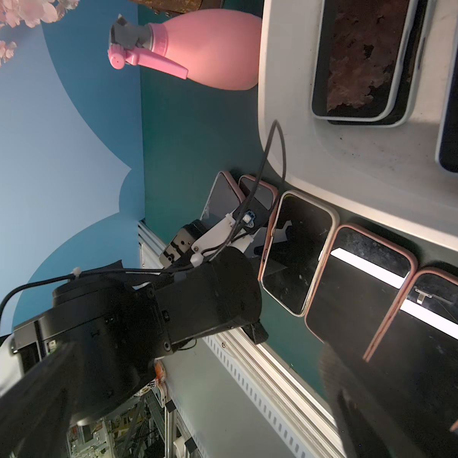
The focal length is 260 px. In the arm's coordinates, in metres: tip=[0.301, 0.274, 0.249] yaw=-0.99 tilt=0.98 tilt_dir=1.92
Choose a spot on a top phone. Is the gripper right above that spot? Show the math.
Top phone: pixel (368, 272)
Going straight down, the gripper lands at: (426, 241)
Gap right in the picture ≈ -0.038 m
Gap up in the picture ≈ -0.041 m
Picture right, in the arm's axes = (cos(yaw), sin(yaw)) = (cos(-0.99), sin(-0.99)) = (0.549, -0.836)
Picture up, in the arm's axes = (-sin(yaw), cos(yaw)) = (0.836, 0.549)
Move = gap right × picture right + gap up × picture up = -0.038 × (0.549, -0.836) + (-0.041) × (0.836, 0.549) = (-0.055, 0.009) m
Goal = tip + move = (0.301, 0.274) + (-0.055, 0.009) = (0.246, 0.283) m
Length of the move = √((-0.055)² + 0.009²) = 0.056 m
Lined up (within 0.02 m)? 0.056 ≥ 0.02, so no
